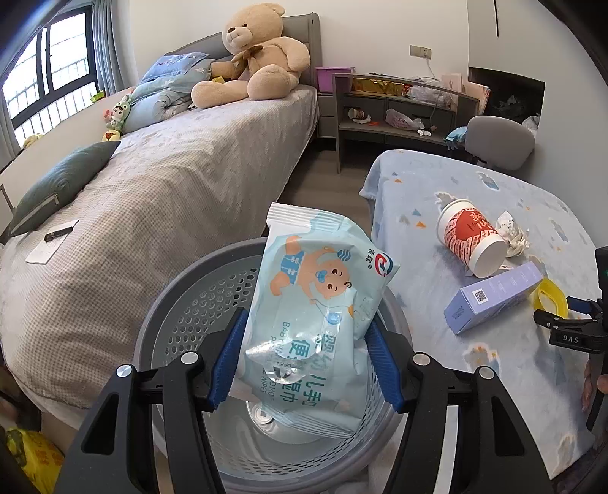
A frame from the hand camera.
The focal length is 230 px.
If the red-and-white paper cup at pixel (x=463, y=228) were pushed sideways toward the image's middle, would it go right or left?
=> Left.
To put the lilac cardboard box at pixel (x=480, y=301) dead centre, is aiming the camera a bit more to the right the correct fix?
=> Yes.
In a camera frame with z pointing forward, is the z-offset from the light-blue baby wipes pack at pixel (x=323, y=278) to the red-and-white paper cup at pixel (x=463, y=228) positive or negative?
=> Positive.
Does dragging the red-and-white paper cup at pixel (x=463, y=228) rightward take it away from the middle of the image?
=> Yes.
